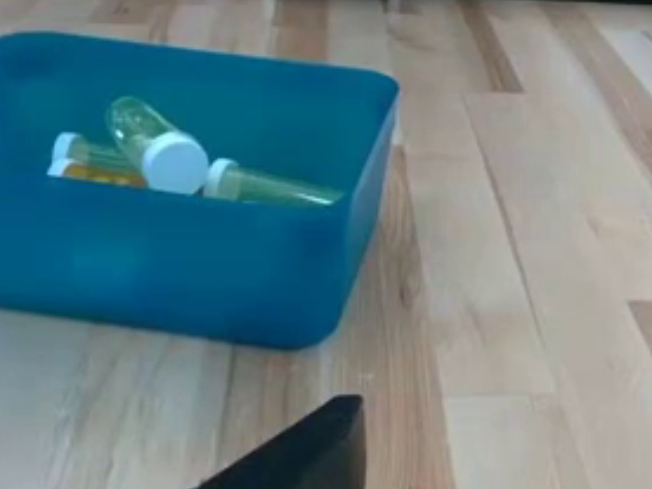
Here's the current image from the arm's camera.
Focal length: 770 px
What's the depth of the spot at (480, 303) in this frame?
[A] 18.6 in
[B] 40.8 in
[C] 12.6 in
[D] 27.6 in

[C]

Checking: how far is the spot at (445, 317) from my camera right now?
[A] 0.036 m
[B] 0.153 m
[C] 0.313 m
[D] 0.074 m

[C]

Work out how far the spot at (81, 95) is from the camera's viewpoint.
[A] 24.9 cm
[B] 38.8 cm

[B]

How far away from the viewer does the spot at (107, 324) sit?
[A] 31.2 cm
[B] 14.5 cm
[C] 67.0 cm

[A]

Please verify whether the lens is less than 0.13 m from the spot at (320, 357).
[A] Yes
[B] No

[B]

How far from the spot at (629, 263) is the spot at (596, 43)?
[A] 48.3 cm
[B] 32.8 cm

[B]

